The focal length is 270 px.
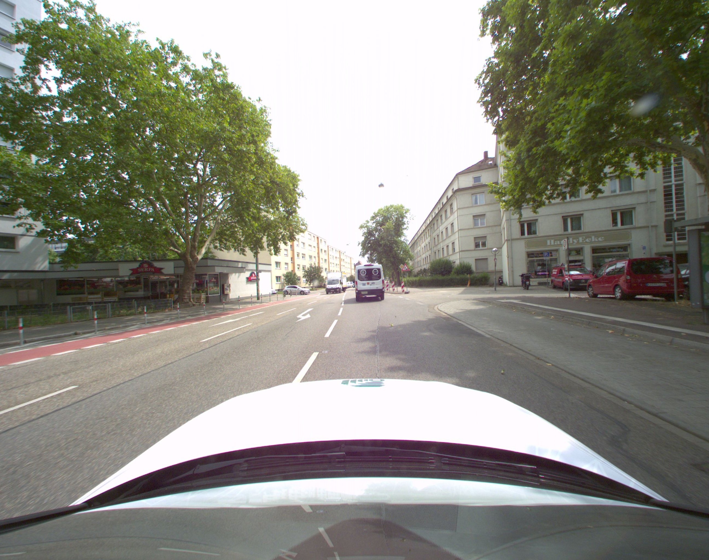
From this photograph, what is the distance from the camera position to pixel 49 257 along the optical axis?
23.3 metres

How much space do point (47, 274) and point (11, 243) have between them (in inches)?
154

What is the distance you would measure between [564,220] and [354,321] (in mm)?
26125

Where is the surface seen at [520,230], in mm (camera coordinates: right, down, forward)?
(16182, -4792, 26722)

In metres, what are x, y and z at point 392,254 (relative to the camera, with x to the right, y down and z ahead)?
(6.46, -4.68, 52.38)

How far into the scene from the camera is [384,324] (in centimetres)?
868

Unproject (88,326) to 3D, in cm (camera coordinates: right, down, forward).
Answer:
(-1274, 224, 1249)

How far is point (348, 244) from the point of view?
169ft

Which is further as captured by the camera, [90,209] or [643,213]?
[643,213]

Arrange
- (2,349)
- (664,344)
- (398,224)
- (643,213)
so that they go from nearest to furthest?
1. (664,344)
2. (2,349)
3. (643,213)
4. (398,224)

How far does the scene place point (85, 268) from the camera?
942 inches

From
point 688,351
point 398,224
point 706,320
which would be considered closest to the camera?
point 688,351

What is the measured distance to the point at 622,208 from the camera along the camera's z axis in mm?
23482

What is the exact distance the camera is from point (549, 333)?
6746mm

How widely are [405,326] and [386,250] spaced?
152 feet

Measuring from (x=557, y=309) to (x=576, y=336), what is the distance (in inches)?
154

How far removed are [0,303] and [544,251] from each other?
46765 mm

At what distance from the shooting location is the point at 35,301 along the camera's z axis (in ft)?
72.0

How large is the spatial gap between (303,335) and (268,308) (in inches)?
423

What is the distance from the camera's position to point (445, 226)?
150 feet

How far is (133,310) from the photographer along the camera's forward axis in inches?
711

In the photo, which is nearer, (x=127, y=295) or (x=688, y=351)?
(x=688, y=351)
